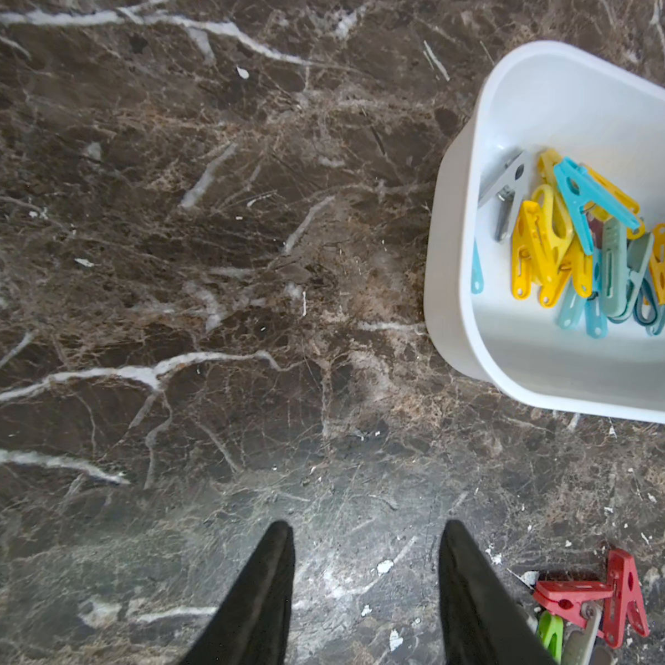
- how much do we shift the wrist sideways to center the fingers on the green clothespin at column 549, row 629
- 11.5 centimetres to the right.
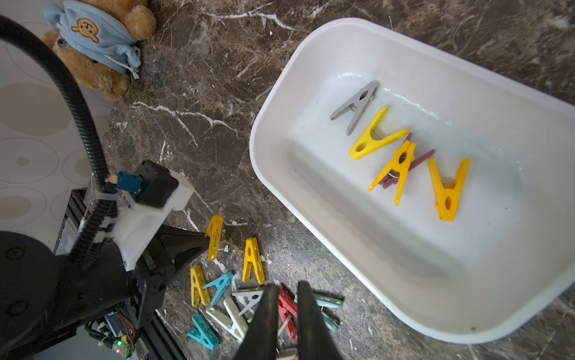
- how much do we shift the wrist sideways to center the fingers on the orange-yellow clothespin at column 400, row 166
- 10.4 centimetres to the right.
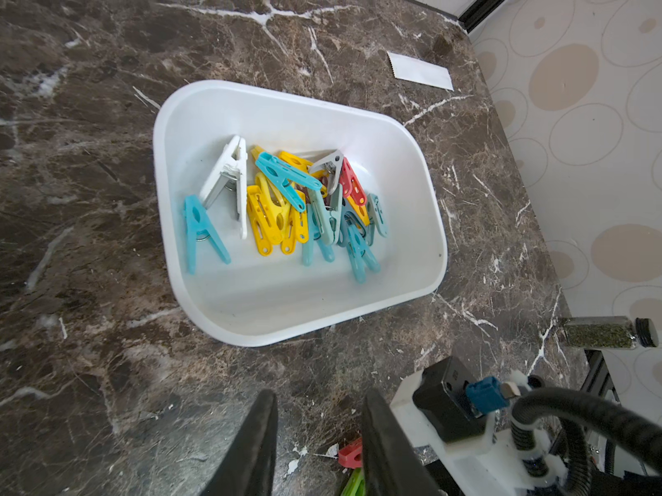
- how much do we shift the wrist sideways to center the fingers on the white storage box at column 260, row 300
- 4.8 centimetres to the left.
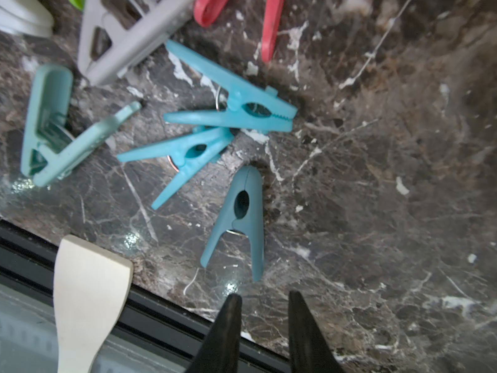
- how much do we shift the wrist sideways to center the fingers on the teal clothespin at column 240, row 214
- 1.2 centimetres to the left.
